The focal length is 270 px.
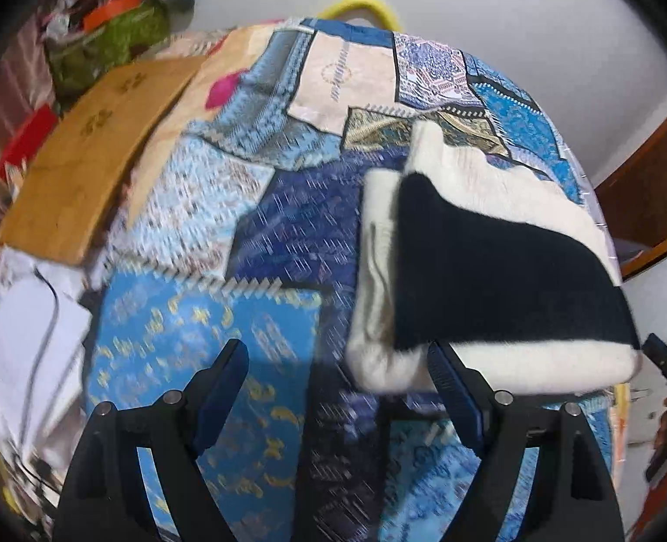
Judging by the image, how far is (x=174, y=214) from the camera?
0.639 feet

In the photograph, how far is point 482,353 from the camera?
4.98 inches

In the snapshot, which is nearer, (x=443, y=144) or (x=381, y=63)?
(x=443, y=144)

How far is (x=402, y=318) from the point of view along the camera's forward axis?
0.123 meters

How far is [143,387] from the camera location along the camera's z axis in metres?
0.151

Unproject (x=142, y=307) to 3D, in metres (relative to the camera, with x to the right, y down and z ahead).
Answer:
(-0.147, 0.028, 0.167)

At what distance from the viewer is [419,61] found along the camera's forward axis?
1.300 feet

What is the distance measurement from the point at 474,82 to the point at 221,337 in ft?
2.094

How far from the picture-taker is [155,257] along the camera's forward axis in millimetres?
180

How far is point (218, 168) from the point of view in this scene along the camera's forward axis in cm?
22.6

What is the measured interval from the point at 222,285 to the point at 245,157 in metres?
0.143

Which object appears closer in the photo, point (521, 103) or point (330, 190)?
point (330, 190)

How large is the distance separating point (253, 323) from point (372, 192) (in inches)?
4.86

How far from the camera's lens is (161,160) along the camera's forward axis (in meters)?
0.234

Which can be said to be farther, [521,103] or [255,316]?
[521,103]

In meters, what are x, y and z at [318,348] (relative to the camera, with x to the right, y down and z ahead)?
(-0.009, 0.046, 0.156)

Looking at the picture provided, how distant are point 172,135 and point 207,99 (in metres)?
0.096
